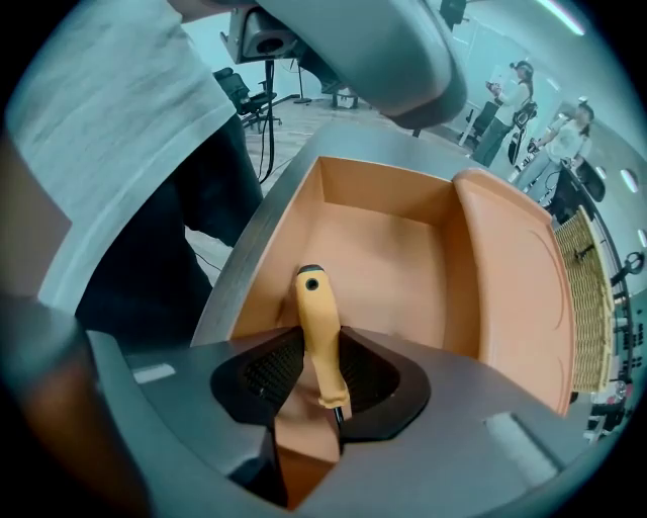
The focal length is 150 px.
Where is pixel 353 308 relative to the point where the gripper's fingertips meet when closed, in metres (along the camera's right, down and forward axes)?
(0.030, -0.009, 0.012)

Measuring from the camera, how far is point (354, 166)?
0.126m

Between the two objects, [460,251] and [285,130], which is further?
[285,130]

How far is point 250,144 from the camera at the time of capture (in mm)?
1578

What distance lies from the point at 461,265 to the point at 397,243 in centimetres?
6.1

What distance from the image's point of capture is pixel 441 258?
0.131 m

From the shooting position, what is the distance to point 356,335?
0.276 feet

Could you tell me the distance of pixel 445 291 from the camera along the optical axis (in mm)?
117

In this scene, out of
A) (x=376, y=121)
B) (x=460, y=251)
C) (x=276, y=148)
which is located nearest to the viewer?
(x=460, y=251)

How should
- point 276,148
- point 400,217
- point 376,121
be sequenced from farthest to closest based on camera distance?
point 376,121 → point 276,148 → point 400,217

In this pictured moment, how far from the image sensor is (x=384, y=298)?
0.395 feet

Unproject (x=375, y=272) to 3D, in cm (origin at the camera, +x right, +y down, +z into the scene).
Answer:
(4.4, 1.6, 13.0)

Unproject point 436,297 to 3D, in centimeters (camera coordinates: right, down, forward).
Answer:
(9.9, 3.9, 11.6)

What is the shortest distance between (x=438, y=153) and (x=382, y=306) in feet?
1.021

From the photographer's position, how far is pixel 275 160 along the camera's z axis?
137.5 cm

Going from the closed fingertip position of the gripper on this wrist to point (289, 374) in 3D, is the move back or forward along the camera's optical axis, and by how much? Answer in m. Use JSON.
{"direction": "back", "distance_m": 0.026}

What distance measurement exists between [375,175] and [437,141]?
9.092 ft

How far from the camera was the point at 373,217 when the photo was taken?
155 millimetres

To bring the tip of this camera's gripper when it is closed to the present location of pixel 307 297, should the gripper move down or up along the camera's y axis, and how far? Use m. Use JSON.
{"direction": "up", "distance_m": 0.024}

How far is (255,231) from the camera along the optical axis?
0.492 ft

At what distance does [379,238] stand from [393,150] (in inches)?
7.35

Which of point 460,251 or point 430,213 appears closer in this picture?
point 460,251

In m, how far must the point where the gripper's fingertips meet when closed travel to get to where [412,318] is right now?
0.081

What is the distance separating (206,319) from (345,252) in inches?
5.70

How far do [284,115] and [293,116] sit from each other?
0.199m

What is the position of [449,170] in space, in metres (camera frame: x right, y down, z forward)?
(0.213, -0.144, 0.198)
